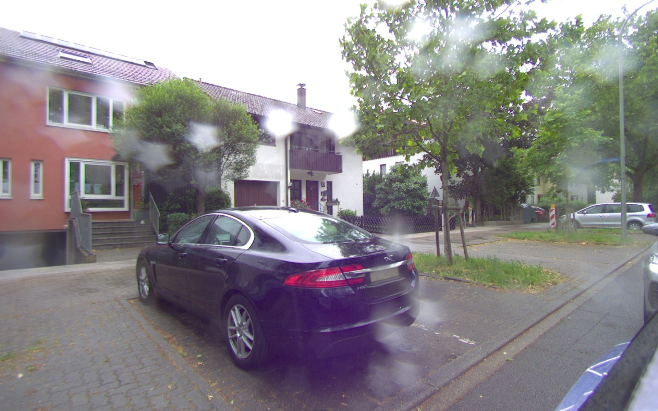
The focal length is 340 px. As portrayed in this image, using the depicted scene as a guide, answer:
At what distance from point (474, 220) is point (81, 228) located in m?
23.1

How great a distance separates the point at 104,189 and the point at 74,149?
1843 millimetres

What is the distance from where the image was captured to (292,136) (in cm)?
1945

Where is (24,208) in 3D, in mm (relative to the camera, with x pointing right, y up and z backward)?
(-11214, -261, -12723)

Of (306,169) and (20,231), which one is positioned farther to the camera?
(306,169)

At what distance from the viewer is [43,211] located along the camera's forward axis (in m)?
13.1

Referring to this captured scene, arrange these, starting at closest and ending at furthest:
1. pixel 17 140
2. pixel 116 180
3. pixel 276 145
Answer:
pixel 17 140 < pixel 116 180 < pixel 276 145

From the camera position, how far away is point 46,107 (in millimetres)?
15704

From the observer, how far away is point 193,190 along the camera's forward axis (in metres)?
13.6

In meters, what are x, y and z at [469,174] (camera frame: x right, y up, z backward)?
(11.08, 1.99, -26.01)

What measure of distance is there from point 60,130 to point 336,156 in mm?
12704

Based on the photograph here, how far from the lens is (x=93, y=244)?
10.8 metres

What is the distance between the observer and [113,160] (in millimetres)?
14597

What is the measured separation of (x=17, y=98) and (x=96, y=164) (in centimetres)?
328

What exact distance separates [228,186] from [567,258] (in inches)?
500

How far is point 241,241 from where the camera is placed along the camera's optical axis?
3.38 metres

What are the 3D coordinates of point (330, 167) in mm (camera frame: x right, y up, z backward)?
(360, 1821, -19204)

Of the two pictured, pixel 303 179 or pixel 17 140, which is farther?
pixel 303 179

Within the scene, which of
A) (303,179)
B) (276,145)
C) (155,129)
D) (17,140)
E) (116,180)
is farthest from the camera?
(303,179)

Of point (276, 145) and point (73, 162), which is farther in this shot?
point (276, 145)

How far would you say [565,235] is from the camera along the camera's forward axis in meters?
14.3

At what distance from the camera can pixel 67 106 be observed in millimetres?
13729

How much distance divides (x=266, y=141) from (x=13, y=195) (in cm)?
997
